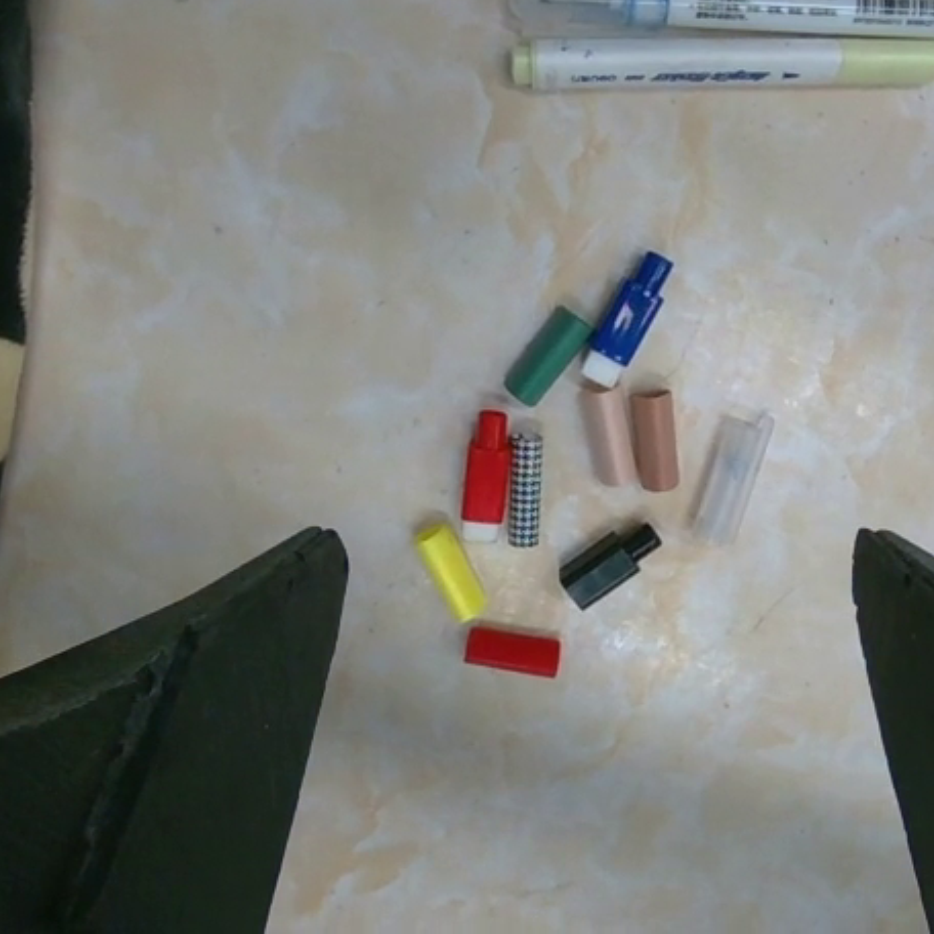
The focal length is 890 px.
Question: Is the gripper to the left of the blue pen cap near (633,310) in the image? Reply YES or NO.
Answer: YES

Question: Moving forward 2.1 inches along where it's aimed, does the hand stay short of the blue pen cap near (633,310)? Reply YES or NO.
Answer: YES

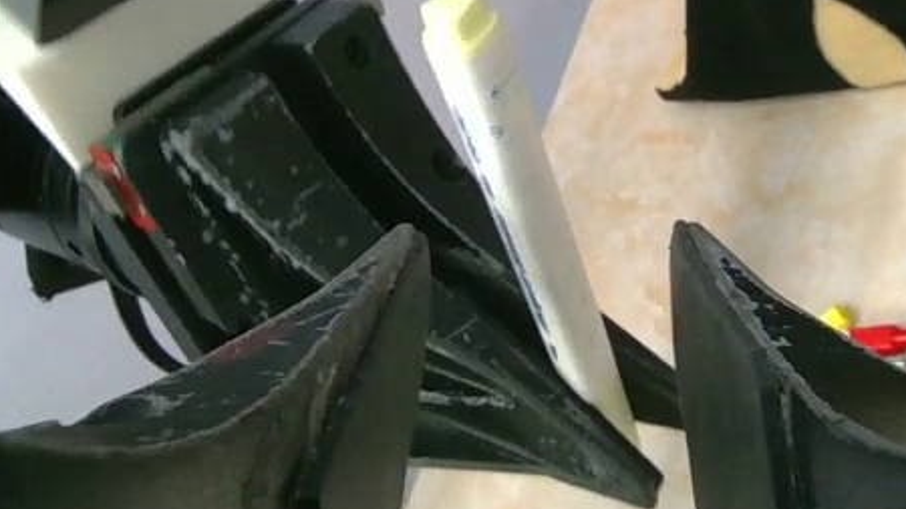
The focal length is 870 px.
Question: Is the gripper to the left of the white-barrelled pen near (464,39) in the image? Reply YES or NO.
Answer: NO

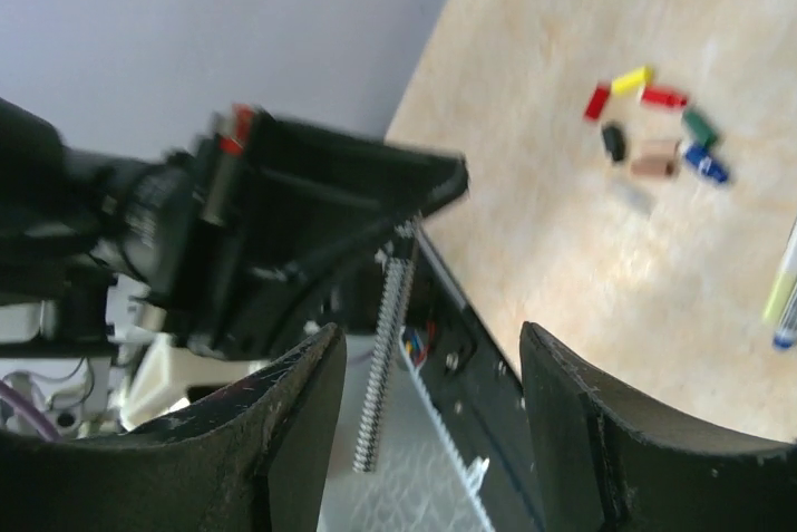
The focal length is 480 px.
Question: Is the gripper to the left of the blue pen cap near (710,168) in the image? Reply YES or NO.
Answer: YES

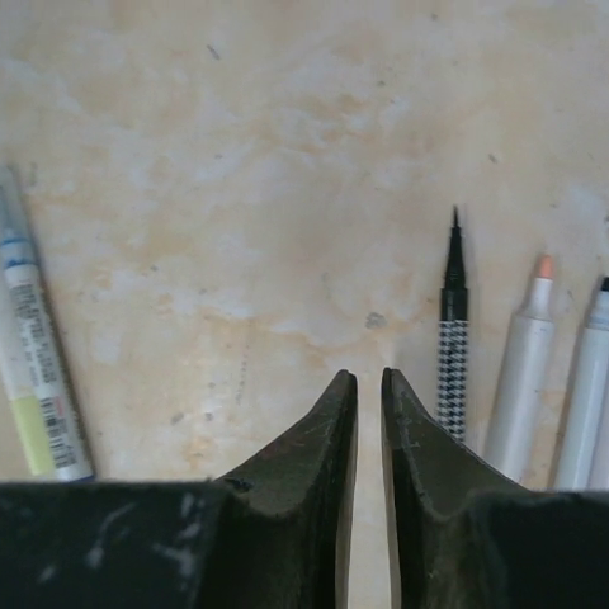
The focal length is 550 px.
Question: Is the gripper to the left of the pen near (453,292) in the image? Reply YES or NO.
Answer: YES

